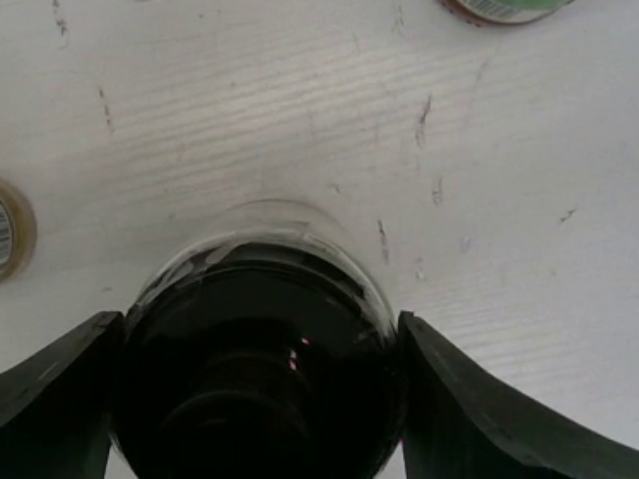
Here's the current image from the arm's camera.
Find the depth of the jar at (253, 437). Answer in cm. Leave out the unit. 9.5
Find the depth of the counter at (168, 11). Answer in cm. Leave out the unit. 21.9
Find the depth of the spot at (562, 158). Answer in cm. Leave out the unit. 23.1
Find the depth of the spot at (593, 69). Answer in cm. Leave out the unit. 22.8
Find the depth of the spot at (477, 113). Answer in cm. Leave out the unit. 22.8
